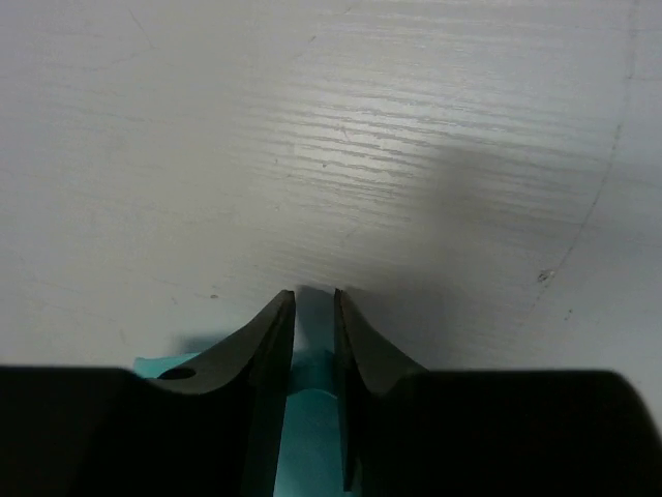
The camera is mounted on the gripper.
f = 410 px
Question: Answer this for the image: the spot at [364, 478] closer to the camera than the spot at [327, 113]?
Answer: Yes

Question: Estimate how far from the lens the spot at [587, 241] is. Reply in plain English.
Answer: 12.8 cm, roughly.

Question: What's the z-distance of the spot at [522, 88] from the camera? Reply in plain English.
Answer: That's 12.4 cm.

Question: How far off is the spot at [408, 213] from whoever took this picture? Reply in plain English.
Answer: The camera is 14.0 cm from the spot at [408, 213].

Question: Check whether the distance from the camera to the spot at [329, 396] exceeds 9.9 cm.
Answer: Yes

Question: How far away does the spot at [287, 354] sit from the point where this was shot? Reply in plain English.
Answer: The depth is 13.8 cm.

